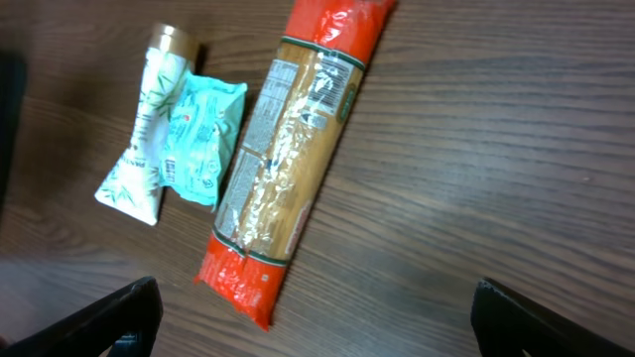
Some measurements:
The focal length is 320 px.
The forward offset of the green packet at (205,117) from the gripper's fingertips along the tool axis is twenty-four centimetres.
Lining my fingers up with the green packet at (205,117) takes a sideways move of eleven centimetres to the left.
